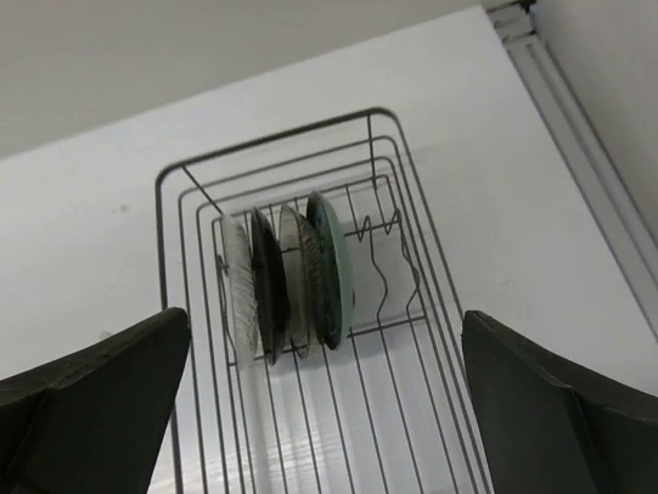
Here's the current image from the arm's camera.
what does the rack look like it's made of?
metal wire
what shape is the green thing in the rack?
round and flat, like a plate
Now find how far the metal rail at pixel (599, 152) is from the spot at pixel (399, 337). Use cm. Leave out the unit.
31.7
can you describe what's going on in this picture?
a wire dish rack sits on a white surface, with a few plates standing upright near its far end. two dark gripper fingers reach in from the lower left and lower right. most of the rack is empty, and there's a grey rail along the right side.
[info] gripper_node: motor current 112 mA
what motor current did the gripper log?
112 mA
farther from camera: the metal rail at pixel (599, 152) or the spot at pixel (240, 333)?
metal rail at pixel (599, 152)
